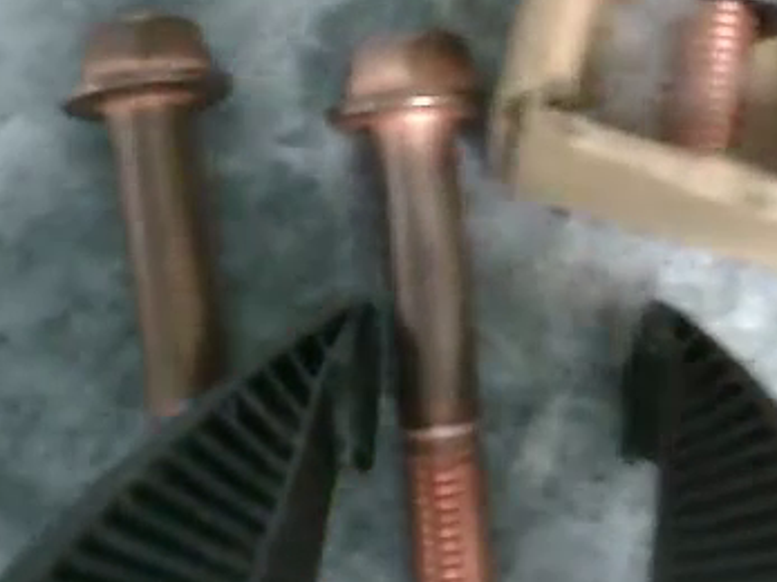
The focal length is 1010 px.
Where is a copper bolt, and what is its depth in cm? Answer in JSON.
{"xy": [148, 70], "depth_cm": 12.1}
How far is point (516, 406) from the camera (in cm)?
12.4
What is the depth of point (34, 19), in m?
0.135
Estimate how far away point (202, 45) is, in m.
0.126
